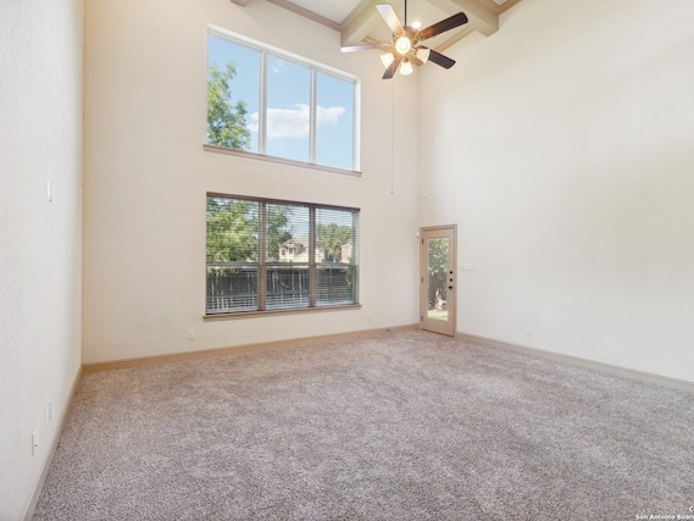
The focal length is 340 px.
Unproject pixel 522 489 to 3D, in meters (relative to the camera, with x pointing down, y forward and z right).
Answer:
(1.35, 1.98, 1.04)

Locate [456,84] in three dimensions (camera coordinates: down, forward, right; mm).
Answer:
(-3154, 6051, 1976)

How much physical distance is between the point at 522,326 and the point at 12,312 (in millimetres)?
5504

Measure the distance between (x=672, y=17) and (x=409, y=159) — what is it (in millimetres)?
3869

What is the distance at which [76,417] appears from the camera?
9.33 feet

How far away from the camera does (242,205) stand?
5.03 m

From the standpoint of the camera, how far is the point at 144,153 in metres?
4.29

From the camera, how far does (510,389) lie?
11.7 ft

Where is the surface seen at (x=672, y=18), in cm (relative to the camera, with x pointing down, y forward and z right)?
(-266, 369, 359)

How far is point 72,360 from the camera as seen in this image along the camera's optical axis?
324cm

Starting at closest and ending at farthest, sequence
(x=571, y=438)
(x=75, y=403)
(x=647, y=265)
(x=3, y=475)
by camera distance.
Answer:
(x=3, y=475) → (x=571, y=438) → (x=75, y=403) → (x=647, y=265)

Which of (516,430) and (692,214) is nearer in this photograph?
(516,430)

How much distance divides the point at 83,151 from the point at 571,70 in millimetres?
6262

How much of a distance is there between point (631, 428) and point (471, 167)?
429cm

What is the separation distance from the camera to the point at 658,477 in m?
2.11

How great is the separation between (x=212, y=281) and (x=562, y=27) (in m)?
6.00

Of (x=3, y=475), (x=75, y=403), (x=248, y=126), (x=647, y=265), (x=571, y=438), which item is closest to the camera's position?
(x=3, y=475)

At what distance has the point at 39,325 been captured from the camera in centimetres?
199

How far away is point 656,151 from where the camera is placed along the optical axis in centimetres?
380

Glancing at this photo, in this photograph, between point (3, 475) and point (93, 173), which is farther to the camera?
point (93, 173)

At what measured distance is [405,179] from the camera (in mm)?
6645

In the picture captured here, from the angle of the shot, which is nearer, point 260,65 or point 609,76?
point 609,76

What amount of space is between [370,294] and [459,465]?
4.04 metres
